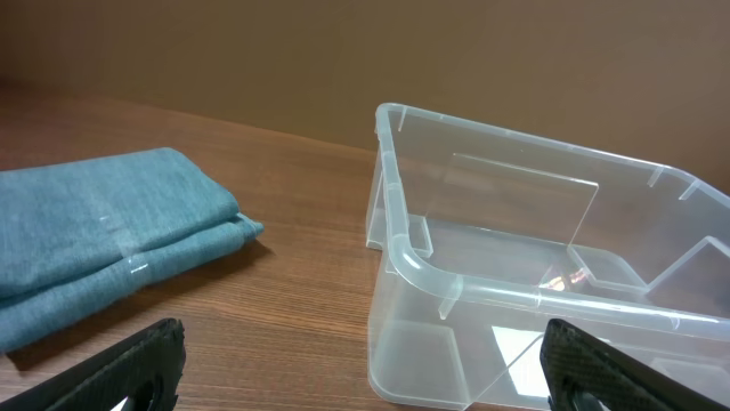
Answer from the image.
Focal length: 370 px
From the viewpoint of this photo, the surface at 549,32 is 21 in away.
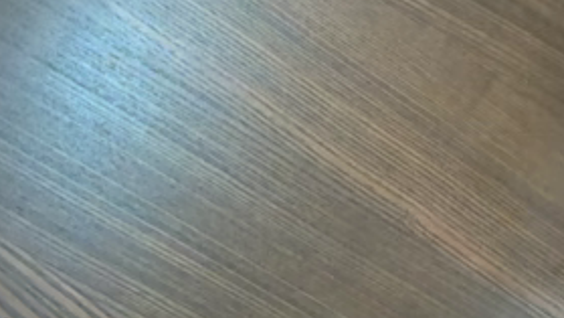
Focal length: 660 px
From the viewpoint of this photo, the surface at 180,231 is 14 in away.
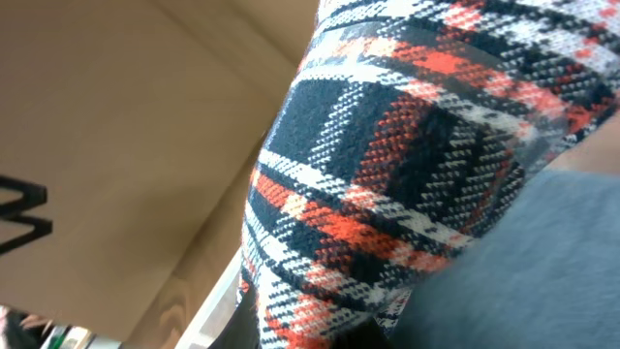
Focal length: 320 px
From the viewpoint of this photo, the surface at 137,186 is 27 in away.
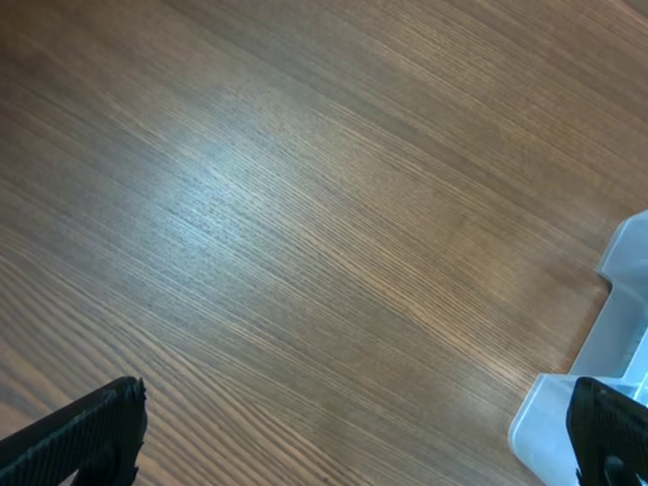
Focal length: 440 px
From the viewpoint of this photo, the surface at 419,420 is 13 in away.
